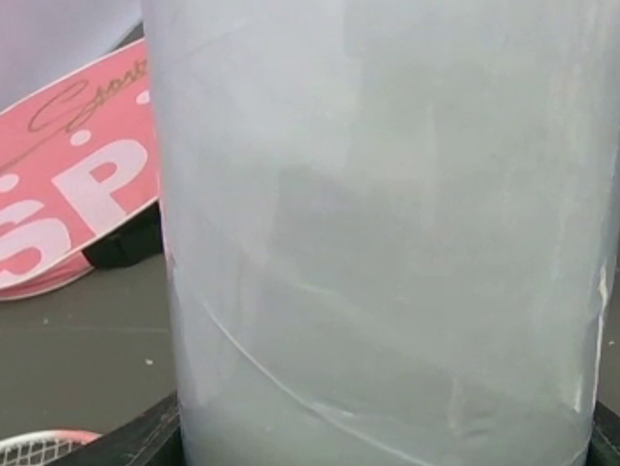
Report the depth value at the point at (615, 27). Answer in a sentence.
The camera sees the point at (615, 27) at a depth of 7.3cm.
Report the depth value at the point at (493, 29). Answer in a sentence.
The camera sees the point at (493, 29) at a depth of 6.7cm.
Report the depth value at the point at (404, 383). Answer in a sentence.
The camera sees the point at (404, 383) at a depth of 7.4cm.
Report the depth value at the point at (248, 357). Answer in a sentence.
The camera sees the point at (248, 357) at a depth of 7.9cm.
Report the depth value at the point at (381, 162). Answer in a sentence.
The camera sees the point at (381, 162) at a depth of 7.0cm.
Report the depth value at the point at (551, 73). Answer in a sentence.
The camera sees the point at (551, 73) at a depth of 7.0cm.
